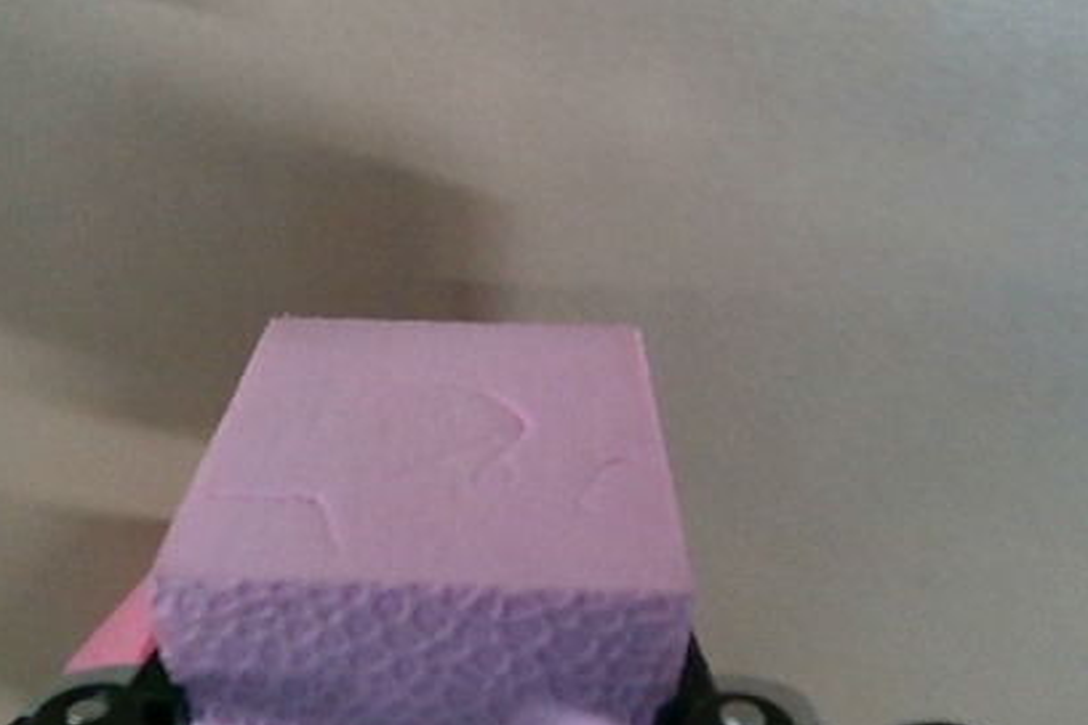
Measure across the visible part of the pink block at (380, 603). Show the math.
True size ~ 5.8 cm
Endpoints: (156, 603), (689, 603)
Size in pixels = 689 - 156 = 533 px
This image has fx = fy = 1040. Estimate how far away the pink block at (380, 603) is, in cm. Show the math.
Depth = focal length * true size / size in pixels = 1040 * 5.8 / 533 = 11.3 cm
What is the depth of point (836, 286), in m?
0.213
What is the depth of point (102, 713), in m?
0.113
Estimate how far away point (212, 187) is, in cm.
20.4
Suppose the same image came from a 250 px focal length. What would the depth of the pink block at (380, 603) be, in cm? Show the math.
Depth = focal length * true size / size in pixels = 250 * 5.8 / 533 = 2.7 cm
